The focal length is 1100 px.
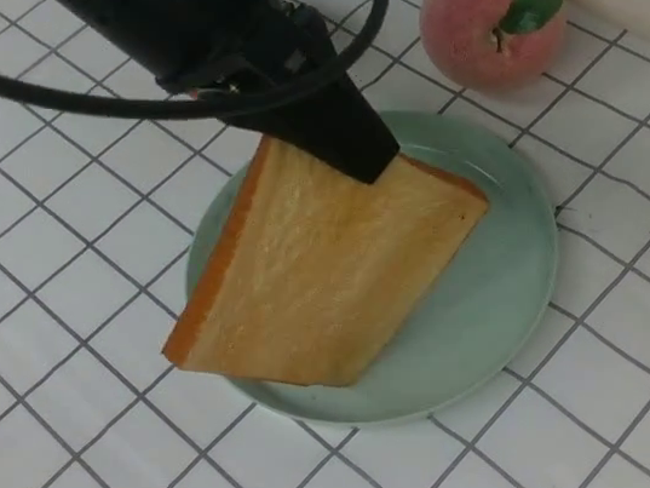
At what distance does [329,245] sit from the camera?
0.47m

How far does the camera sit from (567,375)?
1.681 ft

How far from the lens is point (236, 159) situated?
25.38 inches

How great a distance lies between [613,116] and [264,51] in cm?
27.3

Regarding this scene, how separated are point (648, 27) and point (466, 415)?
235mm

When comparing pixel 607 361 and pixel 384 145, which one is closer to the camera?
pixel 384 145

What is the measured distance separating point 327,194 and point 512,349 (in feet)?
0.40

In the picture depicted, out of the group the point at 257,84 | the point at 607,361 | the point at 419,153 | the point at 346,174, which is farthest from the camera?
the point at 419,153

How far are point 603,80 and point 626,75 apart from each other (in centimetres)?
1.3

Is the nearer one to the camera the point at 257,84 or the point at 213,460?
the point at 257,84

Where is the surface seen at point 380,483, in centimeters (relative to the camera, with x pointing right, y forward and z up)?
(2.5, 50.1, -10.8)

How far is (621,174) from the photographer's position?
1.880 feet

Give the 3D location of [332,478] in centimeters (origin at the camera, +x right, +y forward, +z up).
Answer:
(0.4, 50.8, -10.7)

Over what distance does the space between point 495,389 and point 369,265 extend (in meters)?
0.09

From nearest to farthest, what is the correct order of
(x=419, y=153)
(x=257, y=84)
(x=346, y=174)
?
(x=257, y=84) → (x=346, y=174) → (x=419, y=153)

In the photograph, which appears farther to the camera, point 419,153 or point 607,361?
point 419,153

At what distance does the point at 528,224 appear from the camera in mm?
558

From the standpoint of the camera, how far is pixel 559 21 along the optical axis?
0.58 meters

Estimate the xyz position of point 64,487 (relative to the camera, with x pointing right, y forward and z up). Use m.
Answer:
(-0.124, 0.539, -0.116)

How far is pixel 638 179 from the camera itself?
22.39 inches

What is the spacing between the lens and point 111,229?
63.4cm

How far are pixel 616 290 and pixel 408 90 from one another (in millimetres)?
185

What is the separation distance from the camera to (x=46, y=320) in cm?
60.4
